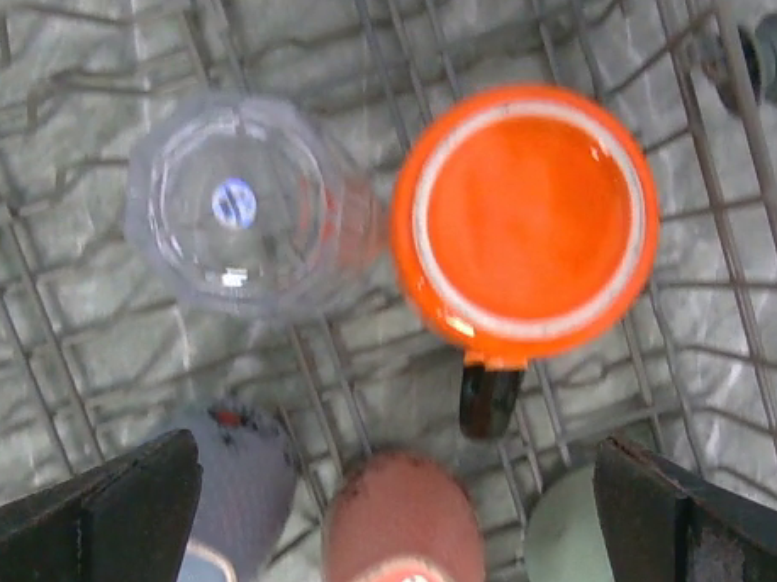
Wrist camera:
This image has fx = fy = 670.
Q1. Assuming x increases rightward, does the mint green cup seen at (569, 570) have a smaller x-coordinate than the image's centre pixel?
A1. No

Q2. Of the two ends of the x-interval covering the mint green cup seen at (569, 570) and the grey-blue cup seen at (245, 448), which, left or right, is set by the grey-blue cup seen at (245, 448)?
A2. Left

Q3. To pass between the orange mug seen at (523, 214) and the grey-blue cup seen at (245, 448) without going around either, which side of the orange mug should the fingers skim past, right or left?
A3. Left

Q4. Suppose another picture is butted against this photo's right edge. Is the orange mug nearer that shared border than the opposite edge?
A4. Yes

